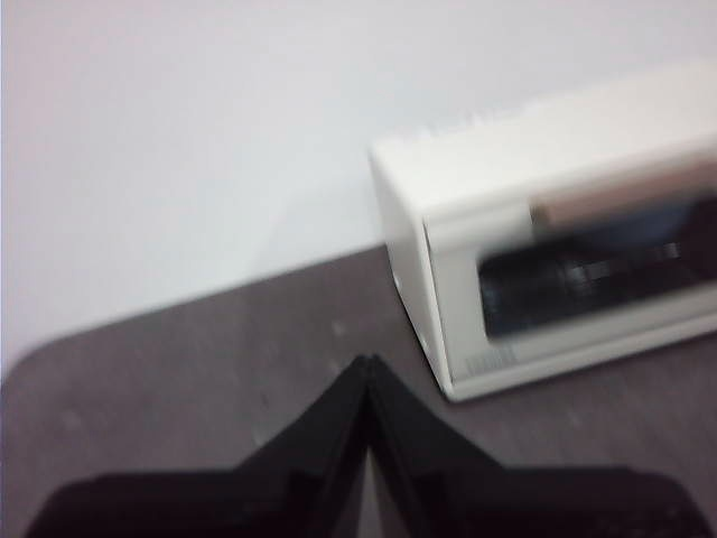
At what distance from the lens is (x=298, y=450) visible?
85mm

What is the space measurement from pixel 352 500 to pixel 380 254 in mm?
661

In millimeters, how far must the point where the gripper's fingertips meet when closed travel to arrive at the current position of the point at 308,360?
460

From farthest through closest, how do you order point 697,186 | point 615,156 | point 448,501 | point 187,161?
point 187,161, point 615,156, point 697,186, point 448,501

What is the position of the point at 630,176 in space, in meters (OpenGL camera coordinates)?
(0.181, 0.064, -0.351)

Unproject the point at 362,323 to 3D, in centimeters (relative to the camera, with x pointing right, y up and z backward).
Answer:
(-0.5, -6.5, -61.2)

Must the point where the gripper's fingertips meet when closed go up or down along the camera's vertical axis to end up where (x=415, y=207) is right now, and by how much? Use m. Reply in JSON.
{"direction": "up", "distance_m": 0.073}

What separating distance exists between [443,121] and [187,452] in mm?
511

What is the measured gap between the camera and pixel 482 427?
0.436 meters

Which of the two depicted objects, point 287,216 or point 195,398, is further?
point 287,216

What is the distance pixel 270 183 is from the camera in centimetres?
68.6

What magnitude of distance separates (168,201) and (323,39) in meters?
0.285

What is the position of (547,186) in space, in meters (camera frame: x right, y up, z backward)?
(0.125, 0.058, -0.353)

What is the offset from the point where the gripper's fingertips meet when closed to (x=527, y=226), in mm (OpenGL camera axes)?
(112, 60, -236)

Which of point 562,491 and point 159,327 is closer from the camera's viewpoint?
point 562,491

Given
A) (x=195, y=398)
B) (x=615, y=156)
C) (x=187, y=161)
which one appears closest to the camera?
(x=615, y=156)

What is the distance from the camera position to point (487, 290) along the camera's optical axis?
0.385 m

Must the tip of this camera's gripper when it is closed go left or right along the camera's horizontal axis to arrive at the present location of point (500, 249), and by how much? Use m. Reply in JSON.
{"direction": "right", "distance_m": 0.095}

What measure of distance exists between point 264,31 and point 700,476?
60.8 cm

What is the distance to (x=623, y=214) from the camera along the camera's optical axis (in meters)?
0.359

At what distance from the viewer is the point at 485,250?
365mm

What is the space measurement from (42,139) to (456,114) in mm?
521

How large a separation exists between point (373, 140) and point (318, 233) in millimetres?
153

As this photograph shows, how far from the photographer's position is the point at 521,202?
35.0 cm

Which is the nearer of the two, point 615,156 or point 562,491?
point 562,491

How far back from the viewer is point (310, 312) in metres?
0.658

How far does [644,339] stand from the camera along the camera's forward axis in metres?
0.444
